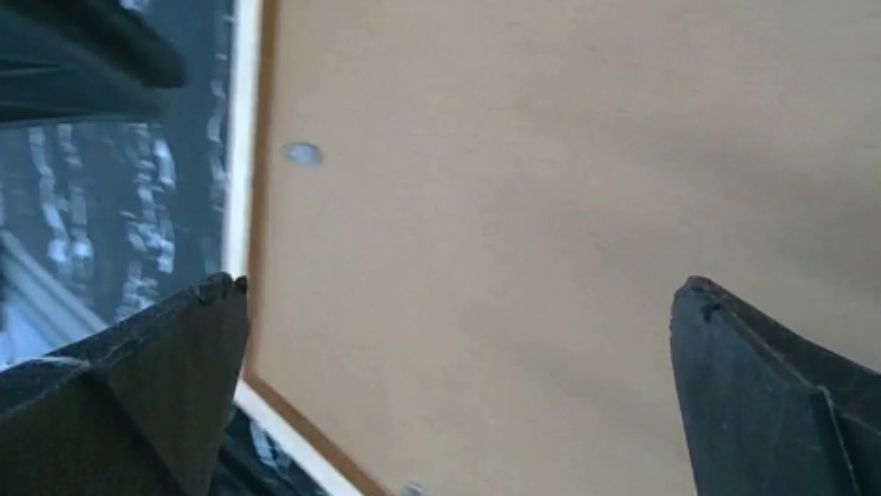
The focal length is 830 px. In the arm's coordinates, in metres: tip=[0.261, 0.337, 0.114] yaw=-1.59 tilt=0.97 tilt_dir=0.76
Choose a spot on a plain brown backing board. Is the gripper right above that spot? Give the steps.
Plain brown backing board: pixel (798, 16)
Spot straight below the gripper: (706, 205)
Gap right in the image: about 0.020 m
Gap up in the image: about 0.047 m
Image right, in the arm's axes = (cos(yaw), sin(yaw)) = (cos(-1.59), sin(-1.59)) = (-0.019, -1.000)
Image up, in the arm's axes = (-sin(yaw), cos(yaw)) = (1.000, -0.019)
Move = gap right * image right + gap up * image up = 0.020 * (-0.019, -1.000) + 0.047 * (1.000, -0.019) = (0.047, -0.021) m
Target = tip + move = (0.261, 0.337) + (0.047, -0.021) = (0.308, 0.316) m
Distance to move = sqrt(0.047^2 + (-0.021)^2) = 0.051 m
Lined up (within 0.02 m)? 0.051 >= 0.02, so no
